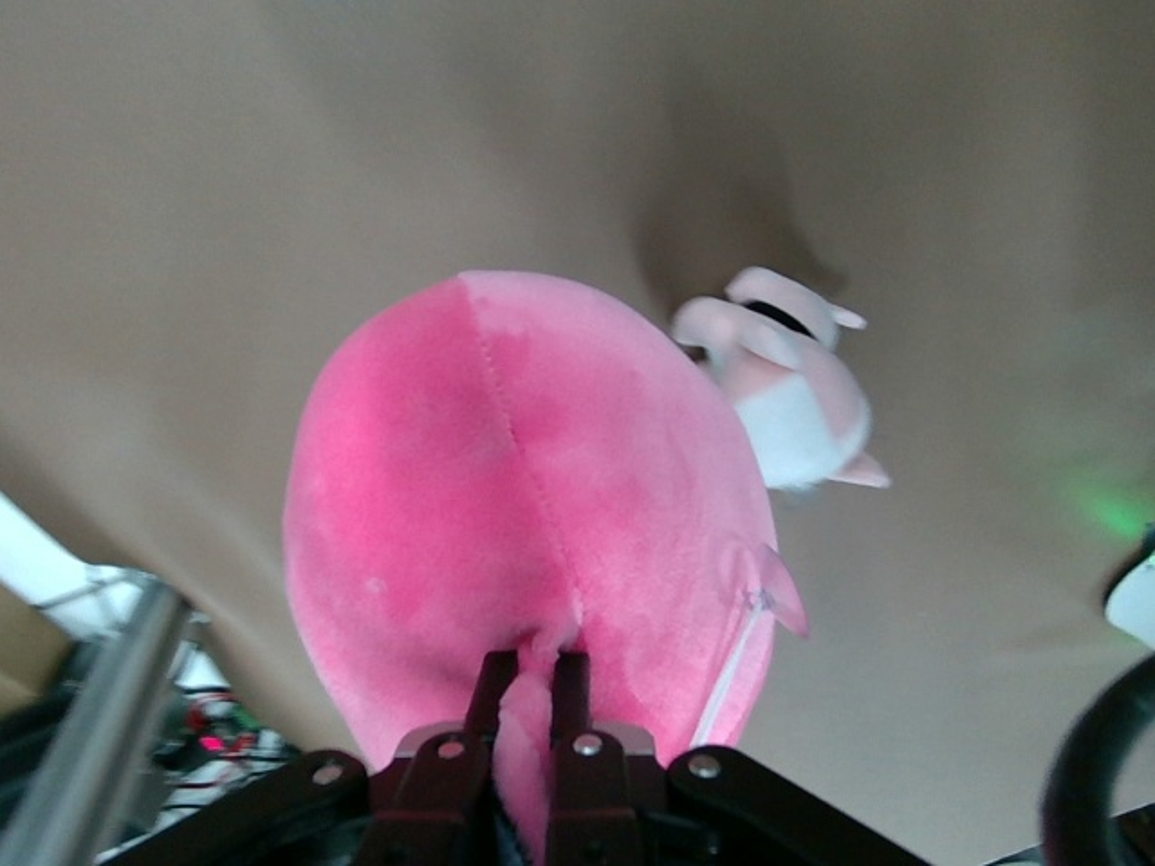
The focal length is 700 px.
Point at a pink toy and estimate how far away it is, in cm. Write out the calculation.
Pixel: (524, 477)
Opposite edges: (320, 671), (736, 418)
Span in pixels = √((736 - 320)² + (671 - 418)²) = 487 px
True span ≈ 13.5 cm
Distance = focal length × true span / span in pixels = 700 × 13.5 / 487 = 19.4 cm
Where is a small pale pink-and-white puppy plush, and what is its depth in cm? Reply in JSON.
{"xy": [767, 338], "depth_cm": 42.6}
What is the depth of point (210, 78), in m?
0.414
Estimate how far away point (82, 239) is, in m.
0.447
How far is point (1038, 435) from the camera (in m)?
0.693
